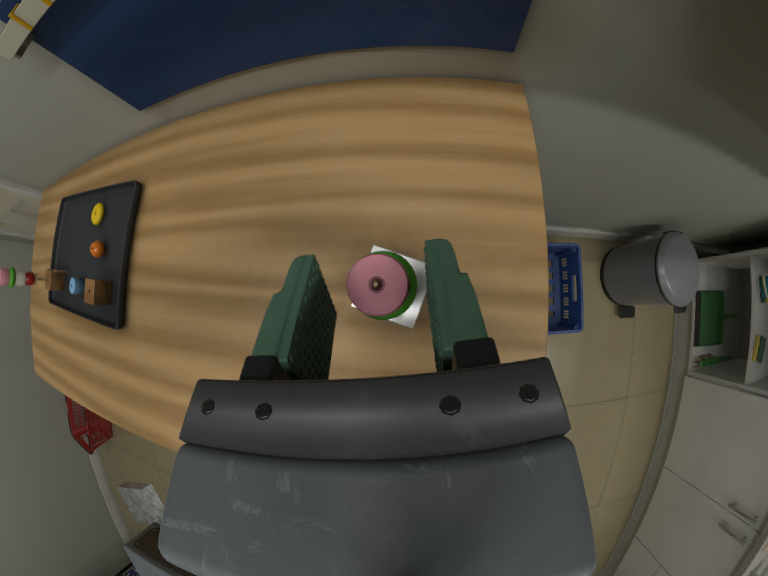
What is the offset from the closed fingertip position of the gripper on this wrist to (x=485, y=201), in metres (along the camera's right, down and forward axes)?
(0.105, -0.084, 0.150)

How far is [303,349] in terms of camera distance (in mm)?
97

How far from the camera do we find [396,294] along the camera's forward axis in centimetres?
13.2

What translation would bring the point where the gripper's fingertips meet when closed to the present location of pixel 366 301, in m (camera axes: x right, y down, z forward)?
(-0.004, 0.009, 0.002)

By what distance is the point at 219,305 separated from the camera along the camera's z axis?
306mm

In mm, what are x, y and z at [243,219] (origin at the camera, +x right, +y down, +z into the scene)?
(-158, -77, 307)

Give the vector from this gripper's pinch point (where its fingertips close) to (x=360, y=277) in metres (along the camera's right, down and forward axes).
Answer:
(-0.007, -0.002, 0.002)

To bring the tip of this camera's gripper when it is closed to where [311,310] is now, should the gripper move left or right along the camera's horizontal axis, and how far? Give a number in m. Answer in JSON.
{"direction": "left", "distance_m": 0.024}

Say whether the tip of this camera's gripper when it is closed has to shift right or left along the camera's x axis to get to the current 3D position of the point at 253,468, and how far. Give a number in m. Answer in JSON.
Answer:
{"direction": "left", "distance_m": 0.025}

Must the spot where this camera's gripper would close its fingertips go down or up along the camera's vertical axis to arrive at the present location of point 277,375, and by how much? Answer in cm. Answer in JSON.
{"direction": "down", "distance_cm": 2.9}

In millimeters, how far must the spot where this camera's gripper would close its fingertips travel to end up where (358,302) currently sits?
13

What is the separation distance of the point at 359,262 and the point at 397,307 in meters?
0.026

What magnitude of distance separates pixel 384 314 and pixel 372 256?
0.087 ft

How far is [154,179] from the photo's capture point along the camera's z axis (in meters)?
0.327

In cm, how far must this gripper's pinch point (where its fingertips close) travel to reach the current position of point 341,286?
16.6

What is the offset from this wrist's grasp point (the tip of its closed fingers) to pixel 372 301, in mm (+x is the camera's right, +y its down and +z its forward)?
(-2, 9, 2)

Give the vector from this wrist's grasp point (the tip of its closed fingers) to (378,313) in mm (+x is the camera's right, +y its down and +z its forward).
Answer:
(1, 14, 2)

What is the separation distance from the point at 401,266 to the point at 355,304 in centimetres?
2.7

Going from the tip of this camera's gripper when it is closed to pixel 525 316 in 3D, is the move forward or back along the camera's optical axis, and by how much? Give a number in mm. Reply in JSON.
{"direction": "forward", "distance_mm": 142}

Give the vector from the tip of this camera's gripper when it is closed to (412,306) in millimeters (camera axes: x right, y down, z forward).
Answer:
(27, 19, 118)
